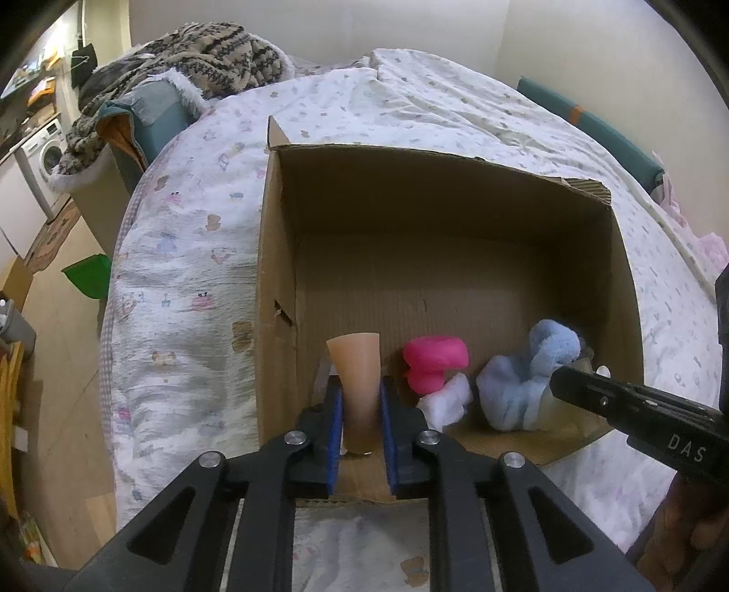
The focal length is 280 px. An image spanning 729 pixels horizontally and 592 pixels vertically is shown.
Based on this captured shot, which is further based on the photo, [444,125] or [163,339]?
[444,125]

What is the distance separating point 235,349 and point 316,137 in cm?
44.9

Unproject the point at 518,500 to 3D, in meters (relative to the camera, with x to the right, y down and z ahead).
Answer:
(0.038, 0.046, 0.048)

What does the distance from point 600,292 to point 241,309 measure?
33.6cm

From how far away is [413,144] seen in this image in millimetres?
475

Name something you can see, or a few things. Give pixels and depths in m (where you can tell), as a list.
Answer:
- pink soft toy (434, 359): 0.182 m
- open cardboard box (278, 254)
- white patterned bedspread (191, 254): 0.256 m
- light blue plush (523, 382): 0.179 m
- washing machine (46, 154)

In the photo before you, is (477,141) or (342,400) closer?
(342,400)

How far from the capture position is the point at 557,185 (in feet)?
0.509

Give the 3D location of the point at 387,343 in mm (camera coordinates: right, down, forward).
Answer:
(21, 27, 218)

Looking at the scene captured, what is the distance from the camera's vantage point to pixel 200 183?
296 mm

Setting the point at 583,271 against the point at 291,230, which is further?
the point at 583,271

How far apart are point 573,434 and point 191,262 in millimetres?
367

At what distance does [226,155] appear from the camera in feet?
1.089

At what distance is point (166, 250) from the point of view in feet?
0.811

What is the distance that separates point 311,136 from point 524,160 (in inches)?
20.48

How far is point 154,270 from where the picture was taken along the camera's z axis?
23.1 cm

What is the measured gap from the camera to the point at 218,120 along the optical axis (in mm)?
364

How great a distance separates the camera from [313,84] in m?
0.609
